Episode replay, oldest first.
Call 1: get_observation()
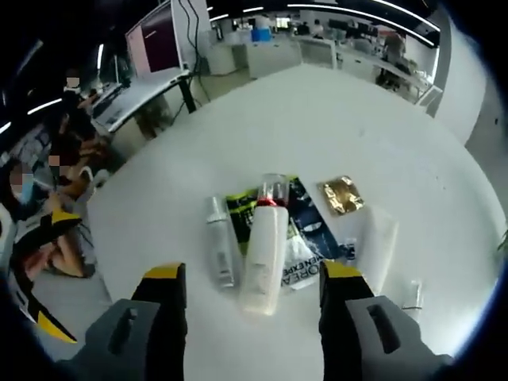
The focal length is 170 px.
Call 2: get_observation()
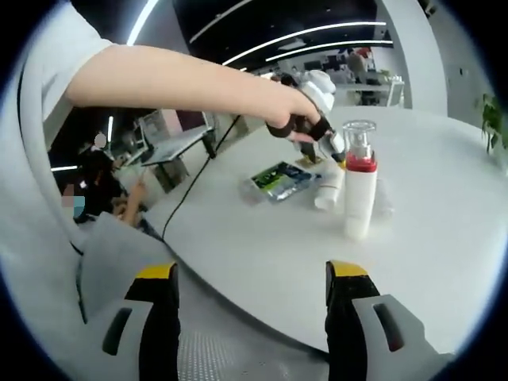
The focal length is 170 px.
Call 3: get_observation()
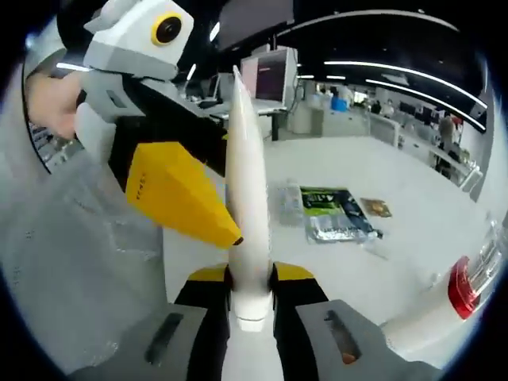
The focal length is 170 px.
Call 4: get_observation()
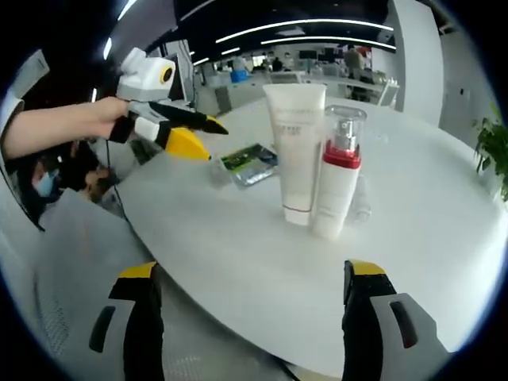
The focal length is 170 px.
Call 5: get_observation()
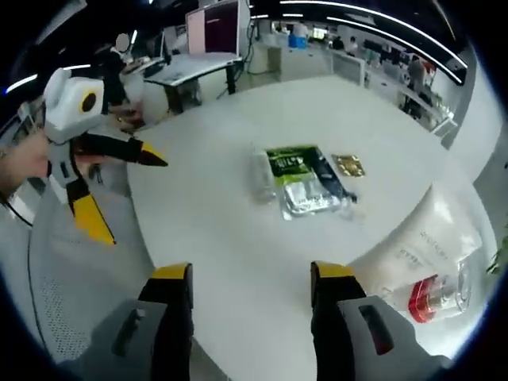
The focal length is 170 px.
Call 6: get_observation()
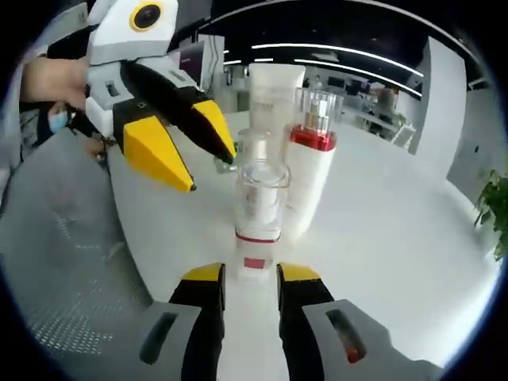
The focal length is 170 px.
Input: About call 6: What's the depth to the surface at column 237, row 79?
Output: 118.3 inches
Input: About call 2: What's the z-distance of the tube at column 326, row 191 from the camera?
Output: 11.2 inches
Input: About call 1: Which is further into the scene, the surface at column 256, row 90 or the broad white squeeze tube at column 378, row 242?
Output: The surface at column 256, row 90
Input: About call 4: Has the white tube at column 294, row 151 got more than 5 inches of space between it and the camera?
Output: Yep
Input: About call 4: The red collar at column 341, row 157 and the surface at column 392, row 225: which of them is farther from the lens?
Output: The surface at column 392, row 225
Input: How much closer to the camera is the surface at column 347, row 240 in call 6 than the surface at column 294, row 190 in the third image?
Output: 3.8 inches
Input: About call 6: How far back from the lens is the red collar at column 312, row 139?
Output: 4.9 inches
